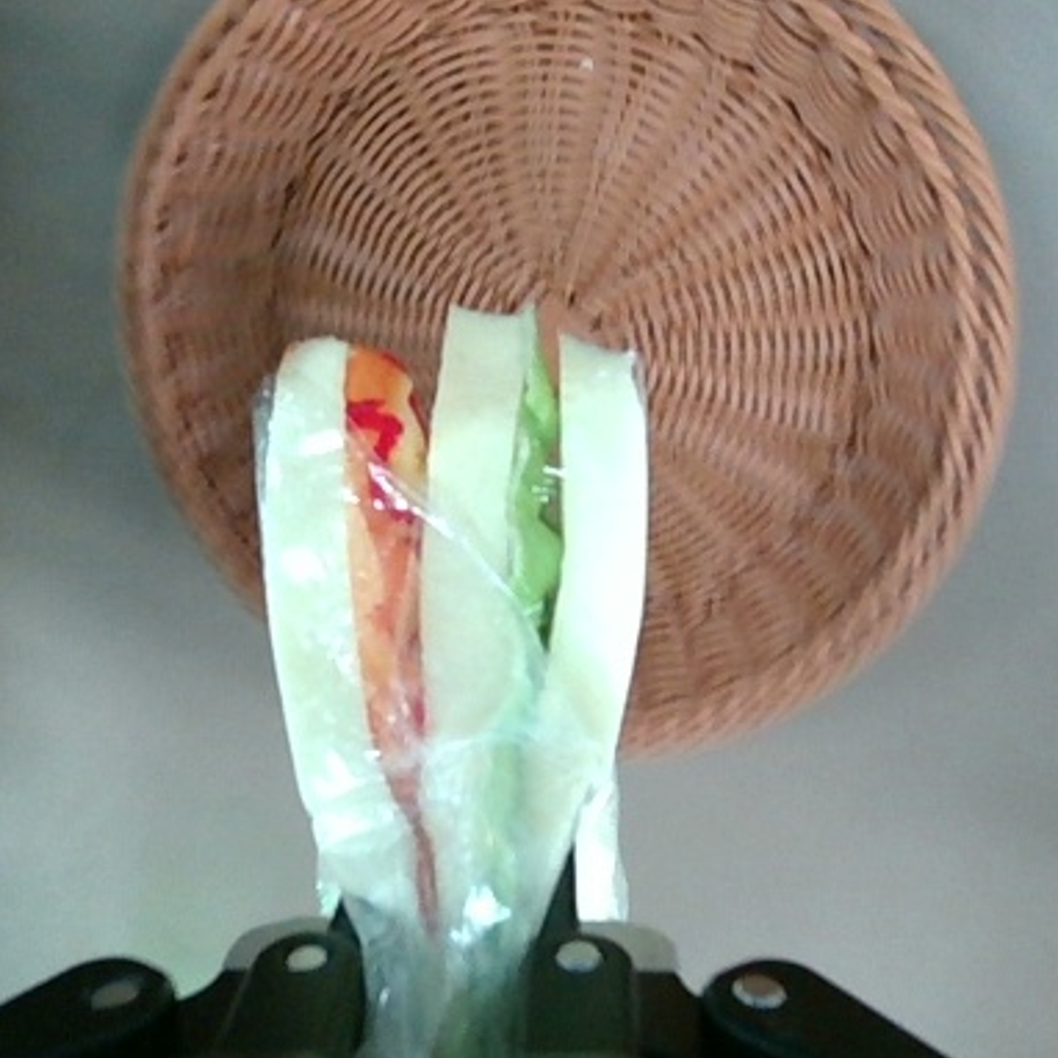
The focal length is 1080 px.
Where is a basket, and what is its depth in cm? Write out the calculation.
Position in the image: (771, 203)
Edge pixels: (151, 118), (1001, 440)
Size in the image = √((1001 − 151)² + (440 − 118)²) = 909 px
True size ≈ 28.2 cm
Distance from the camera = focal length × true size / size in the image = 1080 × 28.2 / 909 = 33.5 cm
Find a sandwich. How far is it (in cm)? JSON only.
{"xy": [452, 607], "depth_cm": 13.4}
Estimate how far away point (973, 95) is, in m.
0.337
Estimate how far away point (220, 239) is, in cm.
37.5
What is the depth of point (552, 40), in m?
0.340
